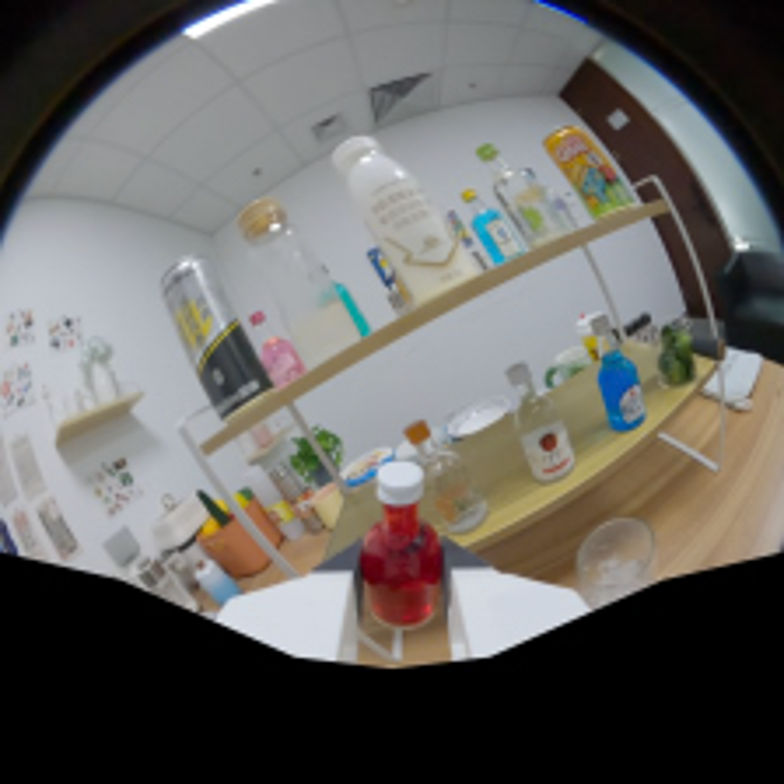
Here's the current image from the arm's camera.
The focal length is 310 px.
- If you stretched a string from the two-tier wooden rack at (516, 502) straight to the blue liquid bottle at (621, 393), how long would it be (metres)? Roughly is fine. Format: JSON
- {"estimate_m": 0.13}
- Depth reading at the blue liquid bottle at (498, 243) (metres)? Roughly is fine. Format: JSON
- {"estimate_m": 0.27}
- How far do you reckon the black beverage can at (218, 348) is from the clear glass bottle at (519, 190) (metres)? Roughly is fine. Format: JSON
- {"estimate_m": 0.25}
